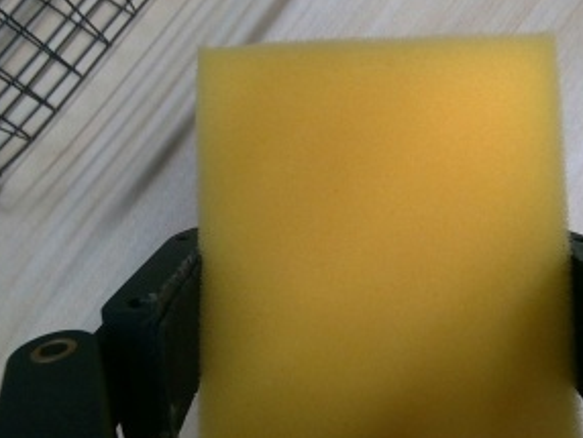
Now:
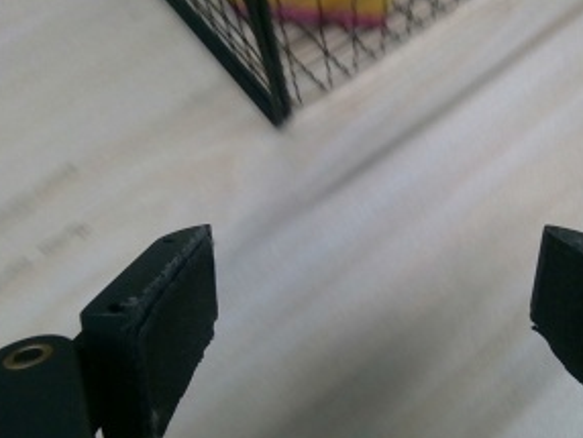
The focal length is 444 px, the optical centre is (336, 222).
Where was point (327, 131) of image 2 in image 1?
[44, 194]
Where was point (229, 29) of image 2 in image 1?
out of view
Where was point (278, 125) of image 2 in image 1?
out of view
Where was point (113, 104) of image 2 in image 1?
out of view
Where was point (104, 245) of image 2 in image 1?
out of view
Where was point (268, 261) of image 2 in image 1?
hidden
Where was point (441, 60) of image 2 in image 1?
[157, 57]
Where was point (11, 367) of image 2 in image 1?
on the gripper
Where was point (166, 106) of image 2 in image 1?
out of view
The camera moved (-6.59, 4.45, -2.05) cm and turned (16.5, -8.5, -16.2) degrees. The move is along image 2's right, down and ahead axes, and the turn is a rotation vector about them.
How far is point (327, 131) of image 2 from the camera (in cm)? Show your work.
In image 1: (44, 194)
Lens distortion: small
Corrected for the turn = (44, 194) rotated by (-16.5, 8.5, 16.2) degrees = (131, 253)
Parallax in x = 131 − 327 = -196 px
Pixels from centre = 131 − 336 = -205 px
Depth = (focal length × move right − pixels from centre × move ahead) / parallax = (444 × (-6.59) − (-205) × (-2.05)) / (-196) = (-2925.96 − 420.25) / (-196) = -3346.21 / (-196) = 17.1 cm
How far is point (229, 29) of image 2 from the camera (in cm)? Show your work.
In image 1: out of view, so can't triangulate
Estimated depth ≈ 18.9 cm
